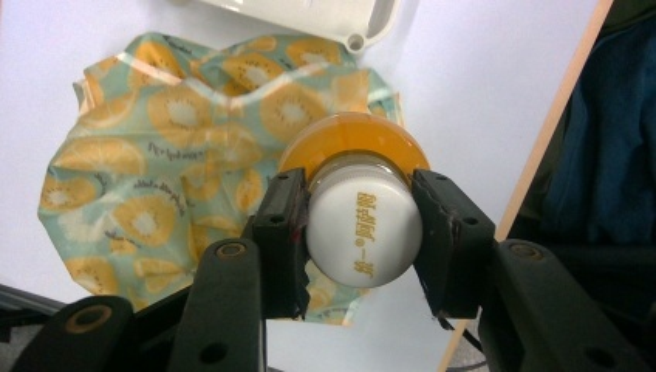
Please tell me the depth of the bottle at (364, 225) as seen from the camera. Answer in millimetres. Leave out the unit. -> 88
Measure how far the bottle at (364, 225) and the fruit-print cloth at (157, 186) are from each other. Answer in millimetres. Leave out the unit. -> 231
What's the depth to the fruit-print cloth at (157, 186)? Answer in millimetres. Leave out the unit. -> 267
I want to know how far the point at (232, 113) is from the camera. Answer in millimetres. Leave out the unit. -> 236
Which sits in front relative to the camera, the point at (364, 341) or the point at (568, 62)? -> point at (568, 62)
Camera-to-point at (157, 99) range? Answer in millimetres. Leave out the unit. -> 230
From this vantage point, how far off is the point at (274, 227)? Answer in millimetres. Leave out the unit. -> 76
Depth to the point at (455, 135), please. Answer in millimetres. Leave out the unit. -> 306
